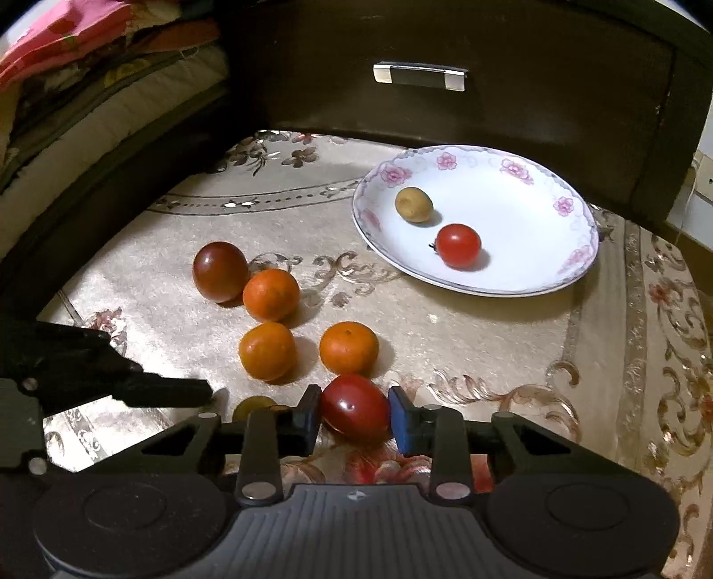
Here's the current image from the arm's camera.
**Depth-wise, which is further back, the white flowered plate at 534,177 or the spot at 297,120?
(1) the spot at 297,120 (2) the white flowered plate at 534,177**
1

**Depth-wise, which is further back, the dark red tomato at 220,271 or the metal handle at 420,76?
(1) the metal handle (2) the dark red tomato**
1

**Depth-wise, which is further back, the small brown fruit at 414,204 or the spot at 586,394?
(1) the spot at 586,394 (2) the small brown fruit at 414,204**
2

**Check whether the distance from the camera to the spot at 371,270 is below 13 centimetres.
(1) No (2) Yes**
1

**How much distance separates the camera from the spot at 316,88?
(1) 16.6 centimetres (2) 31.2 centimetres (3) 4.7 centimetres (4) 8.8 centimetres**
2

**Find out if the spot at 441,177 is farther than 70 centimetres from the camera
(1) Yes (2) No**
2

